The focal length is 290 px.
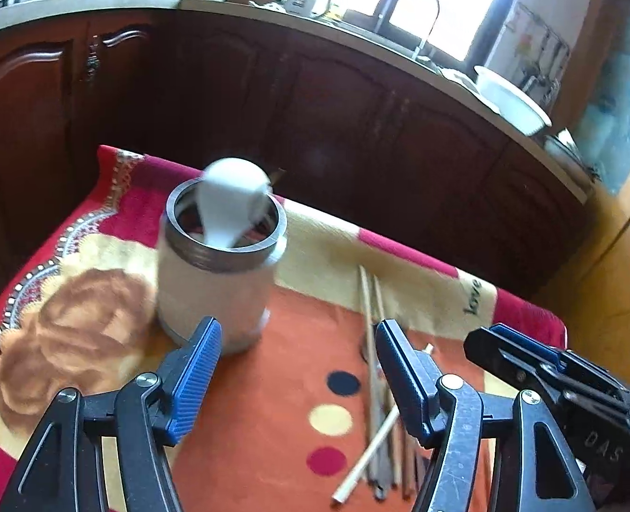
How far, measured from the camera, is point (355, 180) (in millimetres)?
1013

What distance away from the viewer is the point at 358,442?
22.9 centimetres

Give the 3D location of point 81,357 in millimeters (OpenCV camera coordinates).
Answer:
(-202, 90, 183)

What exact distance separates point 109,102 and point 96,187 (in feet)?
1.834

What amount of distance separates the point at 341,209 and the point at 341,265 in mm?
785

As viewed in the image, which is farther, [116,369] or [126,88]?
[126,88]

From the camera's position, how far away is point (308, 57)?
753 mm

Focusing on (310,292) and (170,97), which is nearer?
(310,292)

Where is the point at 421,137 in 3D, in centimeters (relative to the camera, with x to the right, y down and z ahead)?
(35.8, -38.8, 86.8)

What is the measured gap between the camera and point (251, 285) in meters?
0.194

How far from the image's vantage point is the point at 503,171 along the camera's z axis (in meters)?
0.864

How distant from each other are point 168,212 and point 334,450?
0.234 m

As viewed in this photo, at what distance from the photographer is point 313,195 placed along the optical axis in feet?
3.554

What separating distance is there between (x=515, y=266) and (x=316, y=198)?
95.0cm

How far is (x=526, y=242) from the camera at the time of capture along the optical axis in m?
1.016

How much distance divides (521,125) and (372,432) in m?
1.143

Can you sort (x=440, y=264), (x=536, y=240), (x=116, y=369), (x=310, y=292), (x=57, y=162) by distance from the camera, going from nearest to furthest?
(x=116, y=369), (x=310, y=292), (x=440, y=264), (x=57, y=162), (x=536, y=240)

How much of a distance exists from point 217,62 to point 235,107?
0.180 metres

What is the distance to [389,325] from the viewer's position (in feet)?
0.353

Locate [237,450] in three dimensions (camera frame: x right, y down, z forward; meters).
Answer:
(-0.060, 0.156, 0.190)

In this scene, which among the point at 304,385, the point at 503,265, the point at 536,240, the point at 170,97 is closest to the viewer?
the point at 304,385

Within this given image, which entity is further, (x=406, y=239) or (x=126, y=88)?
(x=406, y=239)

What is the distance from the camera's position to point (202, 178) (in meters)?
0.202
